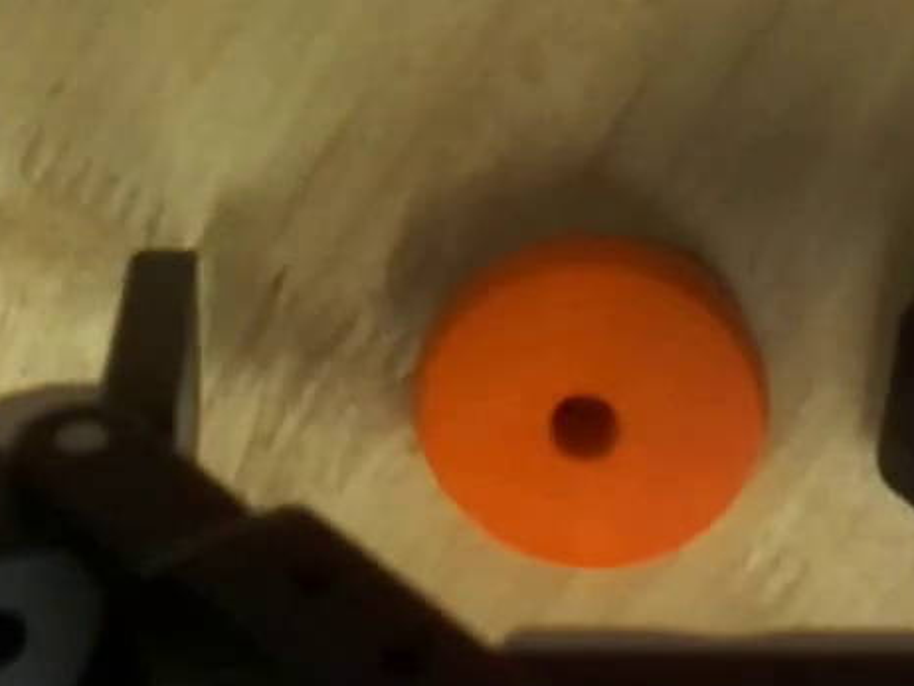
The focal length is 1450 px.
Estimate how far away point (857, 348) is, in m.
0.155
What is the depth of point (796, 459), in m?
0.161
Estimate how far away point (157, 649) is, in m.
0.098
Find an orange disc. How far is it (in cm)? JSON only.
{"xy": [590, 354], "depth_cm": 15.1}
